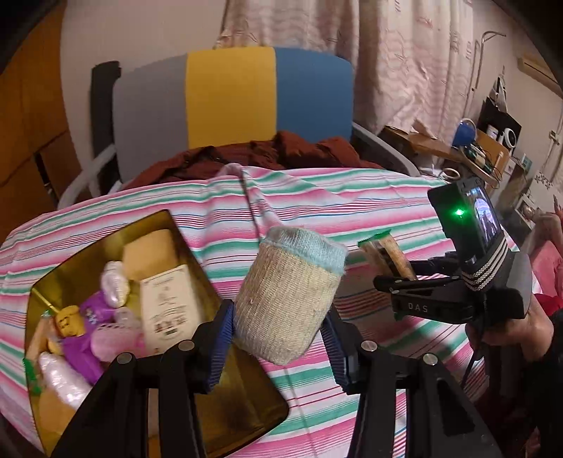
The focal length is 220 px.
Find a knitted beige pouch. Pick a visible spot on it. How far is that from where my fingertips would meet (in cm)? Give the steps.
Where the fingertips would meet: at (276, 302), depth ≈ 13.1 cm
Knitted beige pouch: at (286, 295), depth ≈ 10.0 cm
Forward = object depth − fingertip depth = 10.0 − 13.1 = -3.1 cm
Right of the fingertips ≈ 0.5 cm
Down from the fingertips ≈ -1.2 cm
Distance = √(forward² + right² + down²) = √((-3.1)² + 0.5² + (-1.2)²) = 3.4 cm
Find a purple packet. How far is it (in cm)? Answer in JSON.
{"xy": [96, 312], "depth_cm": 17.1}
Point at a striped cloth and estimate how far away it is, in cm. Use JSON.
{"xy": [223, 215], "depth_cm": 33.1}
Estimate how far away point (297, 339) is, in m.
0.098
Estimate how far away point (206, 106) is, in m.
0.713
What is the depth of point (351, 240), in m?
0.316
